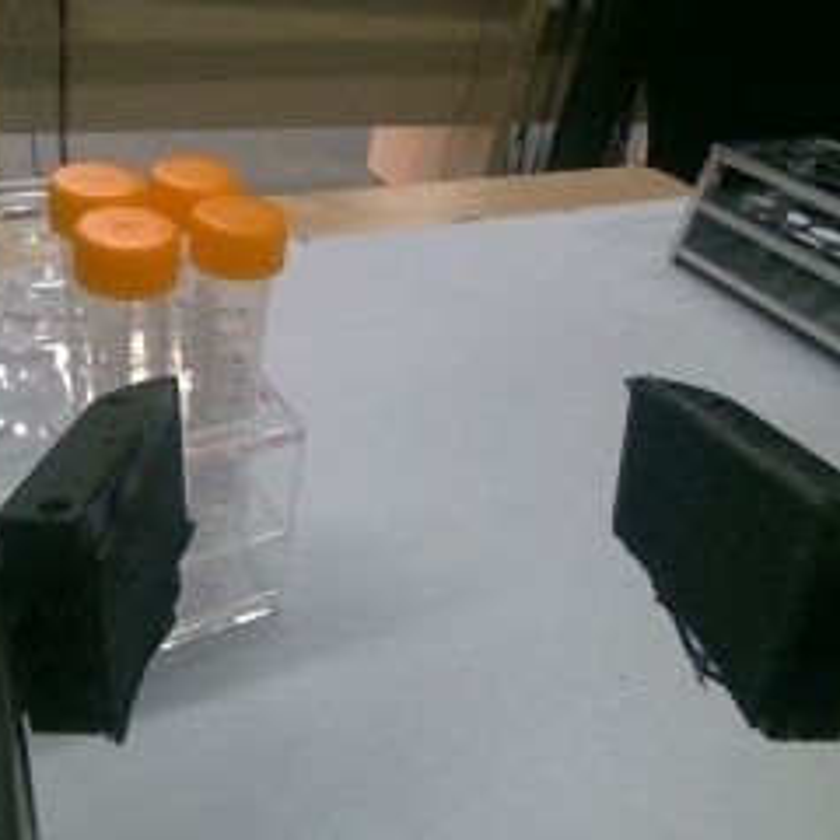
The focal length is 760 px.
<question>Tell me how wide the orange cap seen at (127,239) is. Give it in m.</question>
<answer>Something like 0.02 m.</answer>
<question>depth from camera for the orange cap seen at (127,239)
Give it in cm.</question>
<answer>The depth is 15 cm.</answer>
